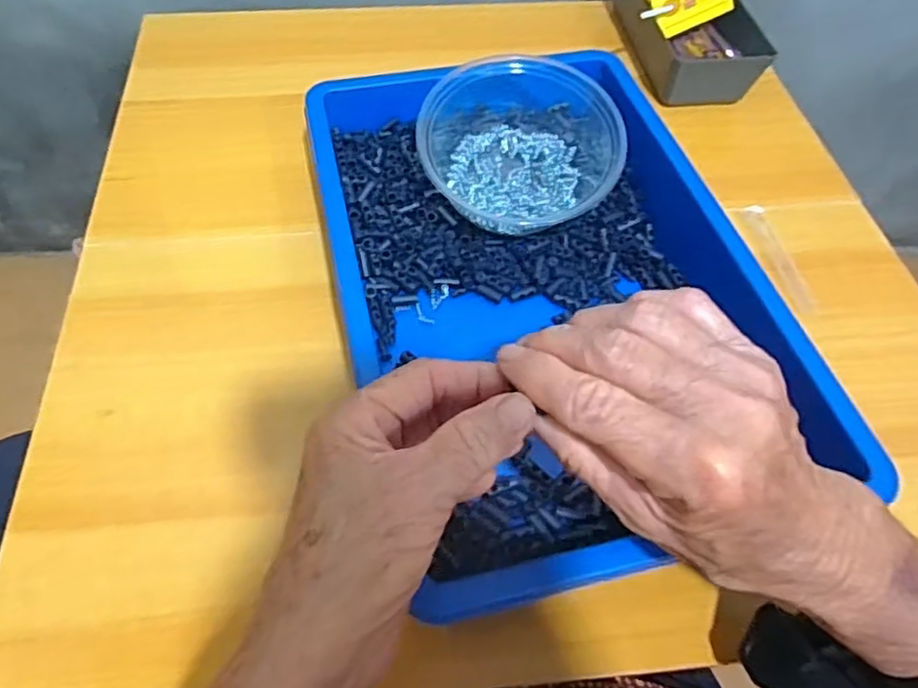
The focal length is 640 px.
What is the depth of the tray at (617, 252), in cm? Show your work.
Edges: (424, 68), (558, 594)
Real span ≈ 34.6 cm
Apparent span = √((558 - 424)² + (594 - 68)²) = 543 px
Distance from the camera = focal length · real span / apparent span = 640 · 34.6 / 543 = 40.8 cm
